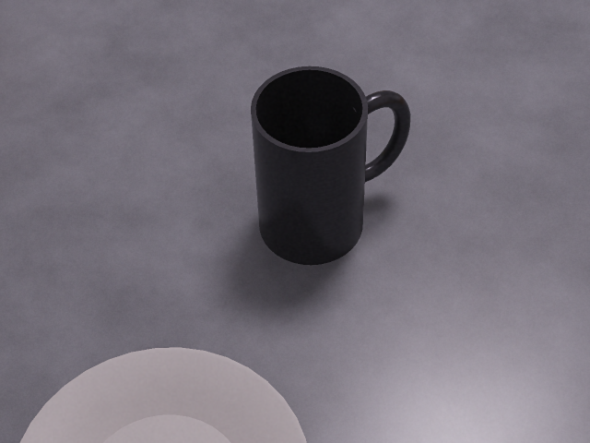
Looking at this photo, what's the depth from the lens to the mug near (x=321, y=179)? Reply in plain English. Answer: The scene depth at the mug near (x=321, y=179) is 64.6 centimetres.
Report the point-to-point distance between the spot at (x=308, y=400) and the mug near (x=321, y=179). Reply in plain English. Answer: Measured in 3D, the distance from the spot at (x=308, y=400) to the mug near (x=321, y=179) is 12.4 centimetres.
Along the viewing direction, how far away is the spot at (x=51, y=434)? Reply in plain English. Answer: Relative to the camera, the spot at (x=51, y=434) sits at a depth of 62.7 centimetres.
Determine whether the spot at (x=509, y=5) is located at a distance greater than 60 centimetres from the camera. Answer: yep
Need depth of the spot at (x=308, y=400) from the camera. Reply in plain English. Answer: The distance between the camera and the spot at (x=308, y=400) comes out to 65.3 centimetres.
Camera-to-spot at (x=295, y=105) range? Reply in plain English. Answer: The spot at (x=295, y=105) lies at roughly 68.7 centimetres from the camera.
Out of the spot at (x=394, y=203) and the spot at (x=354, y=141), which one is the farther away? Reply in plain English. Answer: Checking the spot at (x=394, y=203) against the spot at (x=354, y=141), the farther from the camera turns out to be the spot at (x=394, y=203).
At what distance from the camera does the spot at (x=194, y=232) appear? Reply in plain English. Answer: From the look of it, the spot at (x=194, y=232) is 72.8 centimetres from the camera.
